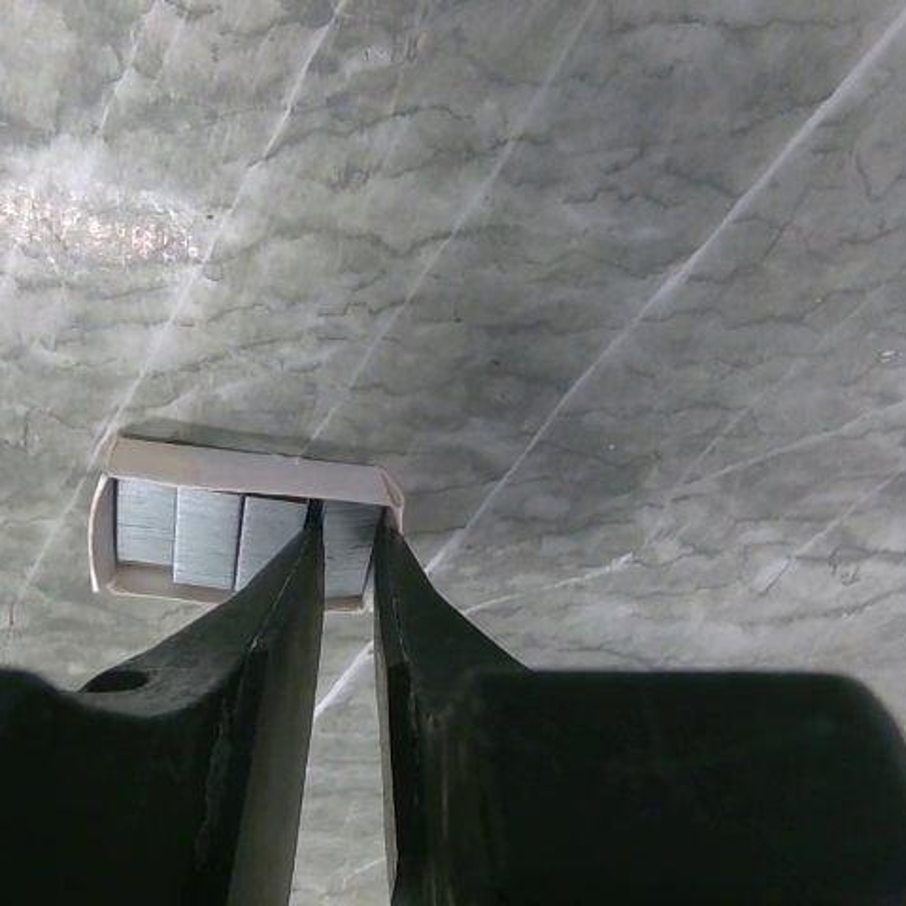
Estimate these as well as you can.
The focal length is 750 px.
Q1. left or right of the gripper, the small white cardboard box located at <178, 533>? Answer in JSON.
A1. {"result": "left"}

